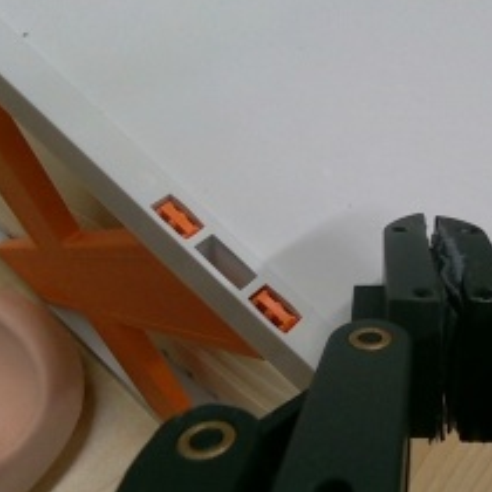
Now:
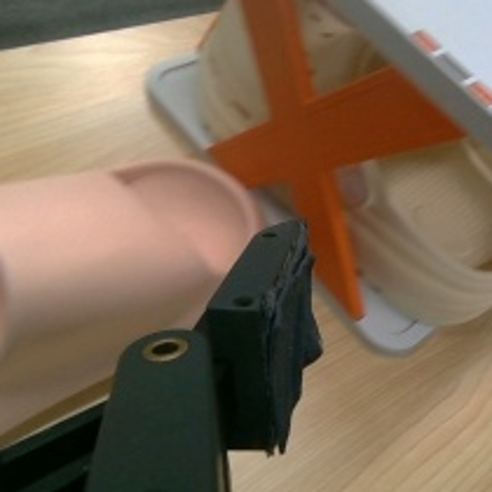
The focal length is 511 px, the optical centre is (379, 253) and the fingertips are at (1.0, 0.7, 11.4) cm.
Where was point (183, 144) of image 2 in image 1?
out of view
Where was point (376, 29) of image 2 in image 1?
[99, 186]
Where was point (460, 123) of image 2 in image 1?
[248, 341]
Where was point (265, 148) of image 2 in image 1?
[46, 273]
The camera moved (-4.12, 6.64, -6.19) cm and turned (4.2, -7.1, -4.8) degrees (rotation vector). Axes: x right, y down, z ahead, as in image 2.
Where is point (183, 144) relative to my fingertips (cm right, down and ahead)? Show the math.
Same point in image 1: out of view, so can't triangulate
Estimated depth ~ 33.0 cm
Right of the camera = (x - centre x) * depth / focal length = (183 - 379) * 33.0 / 511 = -12.7 cm
Down from the camera = (y - centre y) * depth / focal length = (144 - 253) * 33.0 / 511 = -7.0 cm
From the fingertips = (right, down, depth) - fingertips = (-12.7, -7.0, 33.0) - (1.0, 0.7, 11.4) = (-13.7, -7.7, 21.6) cm
Between the fingers? no
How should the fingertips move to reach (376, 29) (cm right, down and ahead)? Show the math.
Same point in image 1: (99, 186)
Lens distortion: small
Without the rotation = (99, 186) rotated by (-4.2, 7.1, 4.8) degrees = (183, 207)
Shift in x = 183 - 376 = -193 px
Pixels from centre = 183 - 379 = -196 px
Depth = (focal length * move right - pixels from centre * move ahead) / shift = (511 * (-4.12) - (-196) * (-6.19)) / (-193) = (-2105.32 - 1213.24) / (-193) = -3318.56 / (-193) = 17.2 cm
Right of the camera = (x - centre x) * depth / focal length = (376 - 379) * 17.2 / 511 = -0.1 cm
Down from the camera = (y - centre y) * depth / focal length = (29 - 253) * 17.2 / 511 = -7.5 cm
From the fingertips = (right, down, depth) - fingertips = (-0.1, -7.5, 17.2) - (1.0, 0.7, 11.4) = (-1.1, -8.2, 5.8) cm
Between the fingers? no
